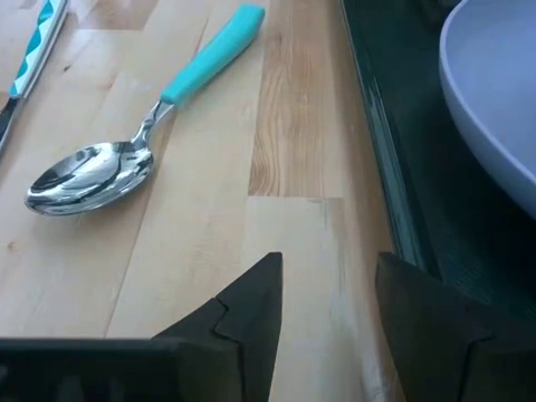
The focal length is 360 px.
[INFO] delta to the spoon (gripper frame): Left 3.5 inches, up 0.6 inches, forward 2.0 inches.
